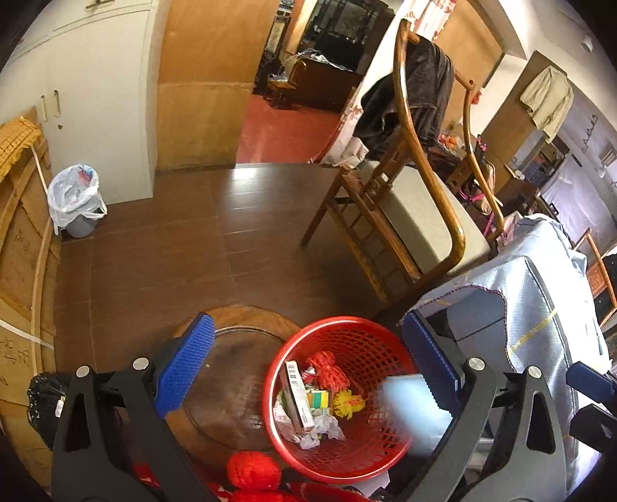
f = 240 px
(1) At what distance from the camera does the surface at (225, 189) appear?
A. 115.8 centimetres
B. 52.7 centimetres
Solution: A
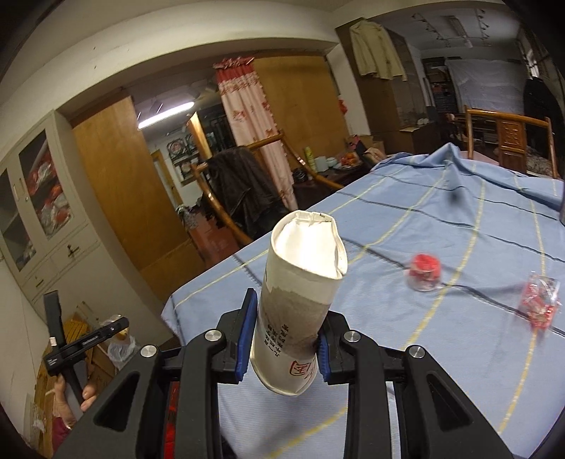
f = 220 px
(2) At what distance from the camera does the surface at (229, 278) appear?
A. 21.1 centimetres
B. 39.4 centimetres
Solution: B
